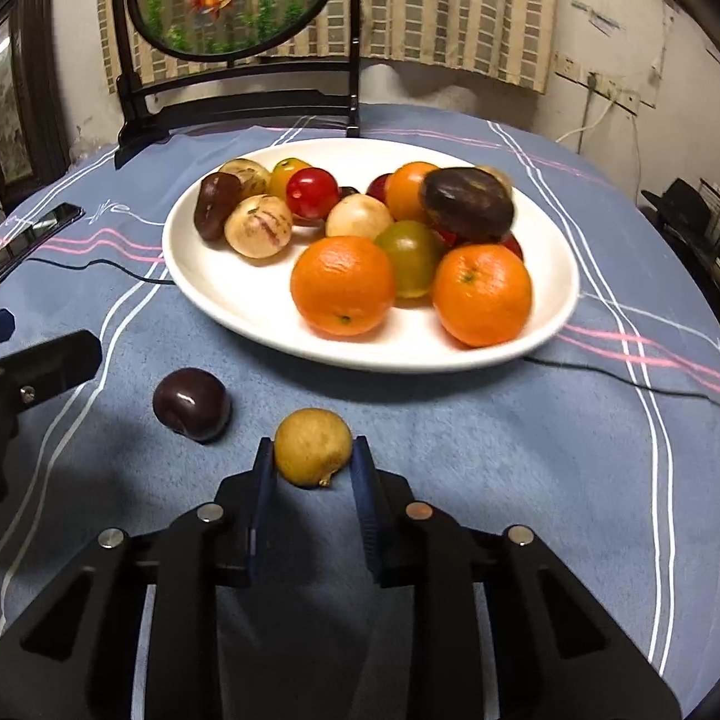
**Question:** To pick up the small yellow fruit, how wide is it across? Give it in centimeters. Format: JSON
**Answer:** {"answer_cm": 3}

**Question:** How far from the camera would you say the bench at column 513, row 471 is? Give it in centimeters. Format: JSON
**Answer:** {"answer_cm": 11}

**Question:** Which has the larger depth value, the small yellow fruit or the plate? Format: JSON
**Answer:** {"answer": "plate"}

